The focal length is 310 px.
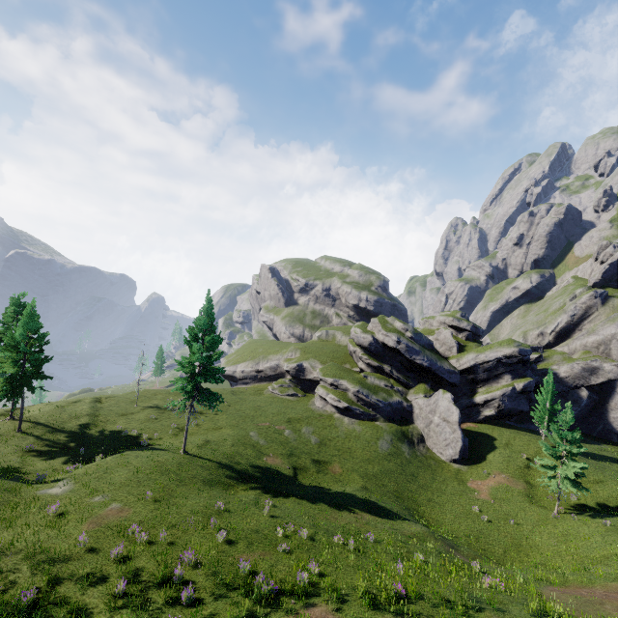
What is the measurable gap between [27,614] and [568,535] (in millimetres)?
38087

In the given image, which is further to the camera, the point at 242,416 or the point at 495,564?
the point at 242,416

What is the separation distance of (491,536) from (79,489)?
114 ft

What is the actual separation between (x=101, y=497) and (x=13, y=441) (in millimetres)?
16911

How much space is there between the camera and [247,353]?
64.2 meters

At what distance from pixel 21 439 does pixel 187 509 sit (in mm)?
21786

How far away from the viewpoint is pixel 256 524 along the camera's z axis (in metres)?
20.5

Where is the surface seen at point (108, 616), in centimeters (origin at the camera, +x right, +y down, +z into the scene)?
(-837, 1285, 1291)

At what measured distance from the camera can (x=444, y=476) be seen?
38.4m

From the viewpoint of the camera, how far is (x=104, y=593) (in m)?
14.0

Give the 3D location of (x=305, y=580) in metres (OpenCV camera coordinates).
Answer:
(-0.17, 13.68, 15.55)

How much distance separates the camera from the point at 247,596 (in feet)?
47.0

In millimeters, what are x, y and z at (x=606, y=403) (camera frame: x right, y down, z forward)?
(47119, 14892, 48875)

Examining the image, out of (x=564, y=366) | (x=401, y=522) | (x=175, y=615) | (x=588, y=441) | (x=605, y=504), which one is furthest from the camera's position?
(x=564, y=366)

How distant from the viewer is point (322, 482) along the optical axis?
31.6m

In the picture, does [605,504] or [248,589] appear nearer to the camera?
[248,589]

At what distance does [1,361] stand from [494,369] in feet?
204

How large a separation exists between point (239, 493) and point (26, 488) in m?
14.4

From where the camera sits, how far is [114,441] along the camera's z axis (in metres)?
31.9

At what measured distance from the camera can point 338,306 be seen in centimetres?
7919

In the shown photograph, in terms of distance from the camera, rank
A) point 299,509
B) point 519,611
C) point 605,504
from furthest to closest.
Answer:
point 605,504
point 299,509
point 519,611

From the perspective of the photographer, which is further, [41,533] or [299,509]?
[299,509]

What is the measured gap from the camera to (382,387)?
49.2 metres
